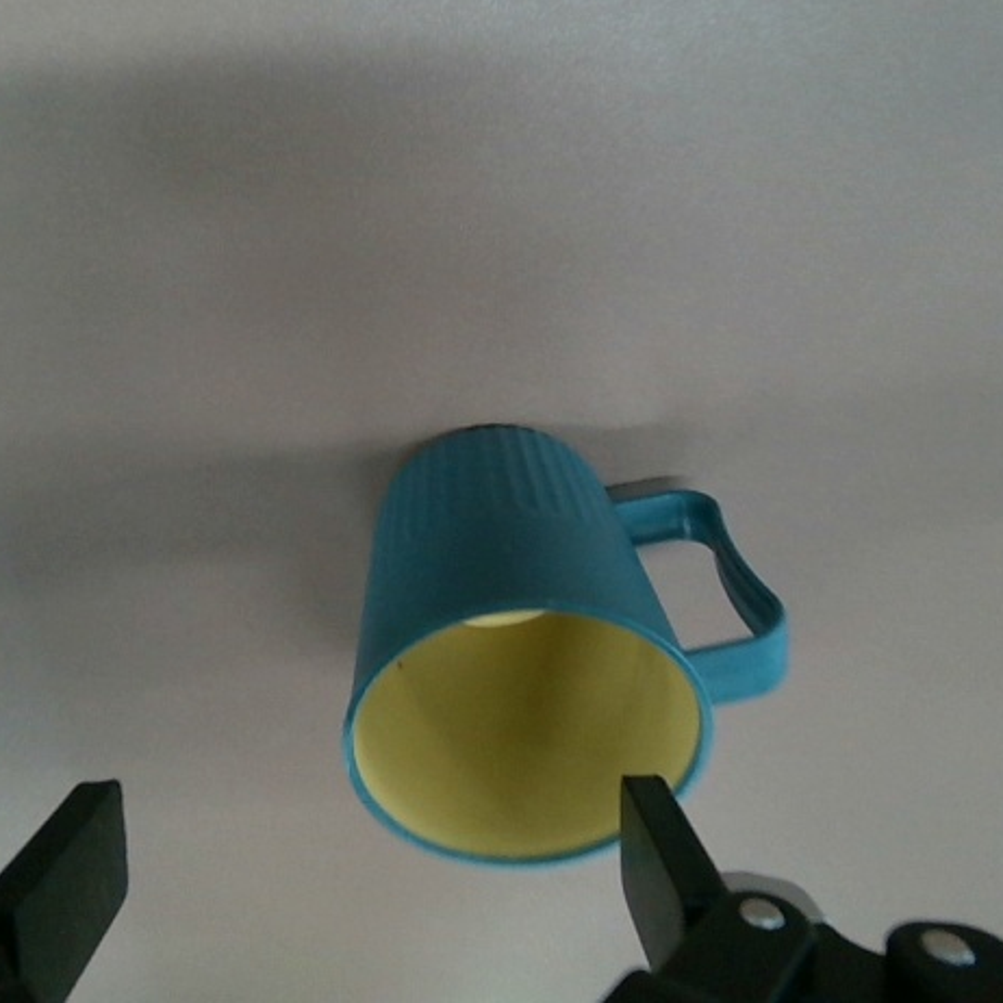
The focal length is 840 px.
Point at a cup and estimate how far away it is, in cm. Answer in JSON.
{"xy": [483, 613], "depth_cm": 17.2}
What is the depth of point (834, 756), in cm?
31.7
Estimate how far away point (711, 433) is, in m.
0.253
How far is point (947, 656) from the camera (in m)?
0.295
